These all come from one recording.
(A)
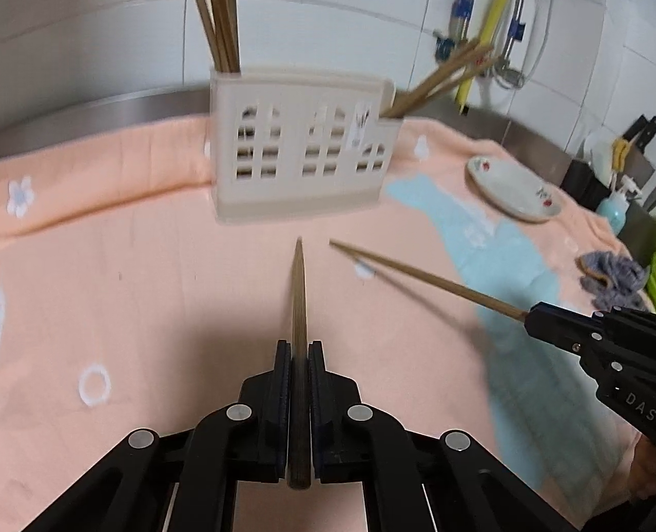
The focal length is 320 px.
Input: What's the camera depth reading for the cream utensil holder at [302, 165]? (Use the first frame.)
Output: 28.2 centimetres
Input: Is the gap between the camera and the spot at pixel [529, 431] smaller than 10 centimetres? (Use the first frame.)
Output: no
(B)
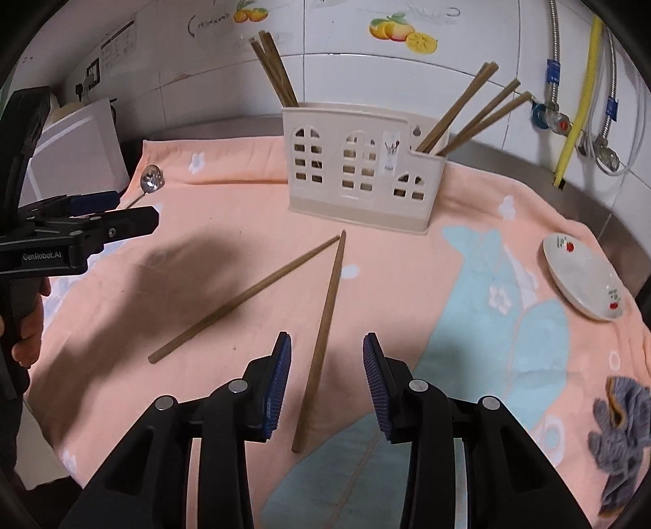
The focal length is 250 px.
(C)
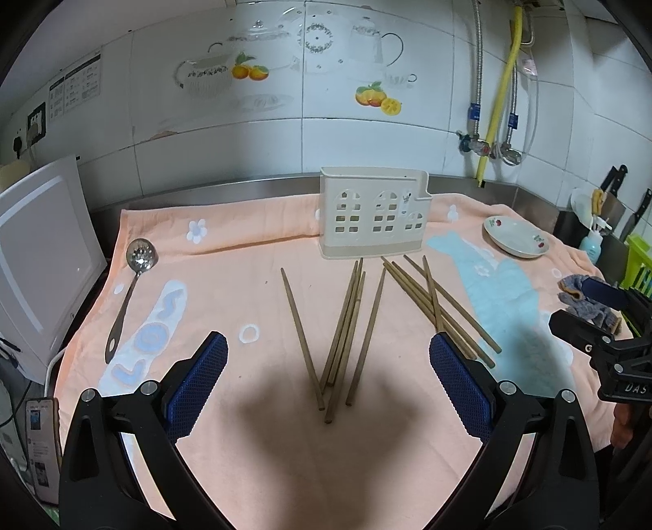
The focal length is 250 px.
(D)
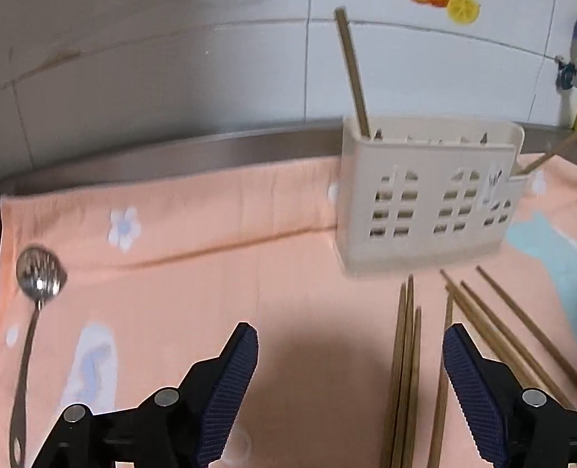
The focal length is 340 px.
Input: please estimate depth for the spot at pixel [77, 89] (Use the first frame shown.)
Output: 21.7 centimetres
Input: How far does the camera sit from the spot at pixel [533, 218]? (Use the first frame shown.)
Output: 41.4 centimetres
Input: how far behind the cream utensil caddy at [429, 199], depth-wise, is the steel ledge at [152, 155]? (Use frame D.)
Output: 4.8 centimetres
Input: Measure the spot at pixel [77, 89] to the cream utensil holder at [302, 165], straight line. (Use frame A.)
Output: 26.7 centimetres
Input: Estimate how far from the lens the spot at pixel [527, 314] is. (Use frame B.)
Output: 21.0 centimetres
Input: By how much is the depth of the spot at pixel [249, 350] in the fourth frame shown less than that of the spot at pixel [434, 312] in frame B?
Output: 11.0 centimetres
